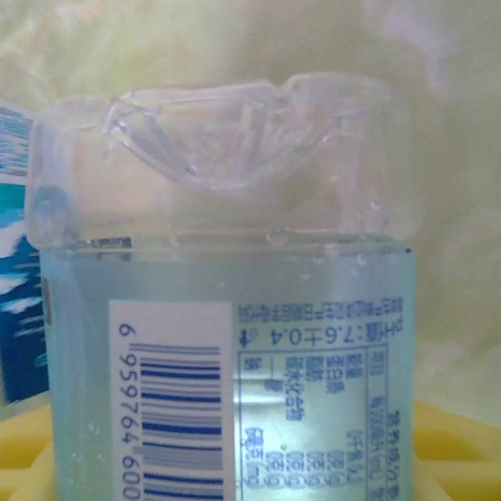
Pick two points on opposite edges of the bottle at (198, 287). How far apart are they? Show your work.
Physical size ≈ 5.3 cm
Edge pixels: (44, 287), (413, 287)
Size in pixels = 413 − 44 = 369 px
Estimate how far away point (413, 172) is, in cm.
10.8
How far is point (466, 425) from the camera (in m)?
0.069
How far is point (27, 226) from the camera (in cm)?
11.2
